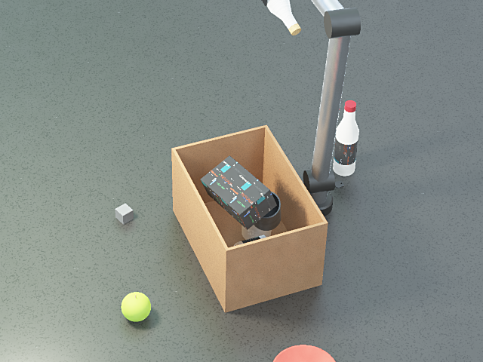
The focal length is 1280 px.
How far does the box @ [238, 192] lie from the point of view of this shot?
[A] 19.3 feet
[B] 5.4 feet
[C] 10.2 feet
C
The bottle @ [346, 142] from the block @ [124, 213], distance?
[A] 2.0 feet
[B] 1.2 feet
A
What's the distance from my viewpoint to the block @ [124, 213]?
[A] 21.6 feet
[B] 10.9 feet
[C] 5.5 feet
B
